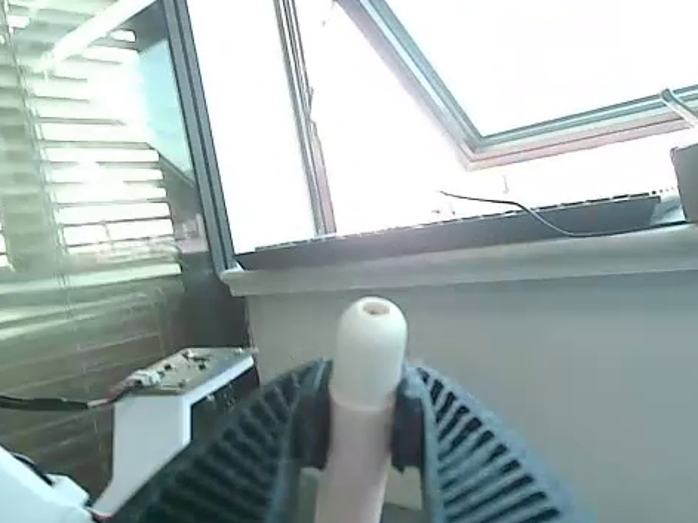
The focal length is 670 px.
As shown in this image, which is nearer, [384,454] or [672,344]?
[384,454]

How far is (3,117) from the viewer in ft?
2.374

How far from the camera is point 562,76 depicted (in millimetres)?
759

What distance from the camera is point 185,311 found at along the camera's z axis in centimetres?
79.4

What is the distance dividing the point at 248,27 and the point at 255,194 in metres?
0.210

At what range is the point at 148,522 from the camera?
0.289 ft

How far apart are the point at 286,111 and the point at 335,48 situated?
10.4 cm

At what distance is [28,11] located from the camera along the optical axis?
29.51 inches

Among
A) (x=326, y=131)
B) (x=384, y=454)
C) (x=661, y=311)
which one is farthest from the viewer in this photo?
(x=326, y=131)

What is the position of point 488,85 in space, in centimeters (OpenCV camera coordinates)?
(17.7, -22.5, 83.7)

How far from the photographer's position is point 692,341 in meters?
0.444

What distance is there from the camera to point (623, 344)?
1.574ft

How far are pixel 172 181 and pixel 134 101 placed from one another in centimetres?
10.2

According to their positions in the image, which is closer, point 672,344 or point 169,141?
point 672,344

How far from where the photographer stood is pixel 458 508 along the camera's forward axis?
8.9cm

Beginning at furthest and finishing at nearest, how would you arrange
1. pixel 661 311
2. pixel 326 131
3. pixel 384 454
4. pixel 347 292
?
1. pixel 326 131
2. pixel 347 292
3. pixel 661 311
4. pixel 384 454

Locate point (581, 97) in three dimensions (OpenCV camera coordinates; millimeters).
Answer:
(269, -191, 754)

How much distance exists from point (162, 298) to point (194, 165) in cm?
15.8

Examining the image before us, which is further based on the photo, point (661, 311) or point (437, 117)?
point (437, 117)

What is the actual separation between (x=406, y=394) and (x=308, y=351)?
613 mm

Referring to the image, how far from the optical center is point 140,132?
0.808m

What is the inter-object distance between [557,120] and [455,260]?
0.330 metres

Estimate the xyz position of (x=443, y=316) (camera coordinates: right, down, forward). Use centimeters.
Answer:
(8.5, 4.9, 59.1)
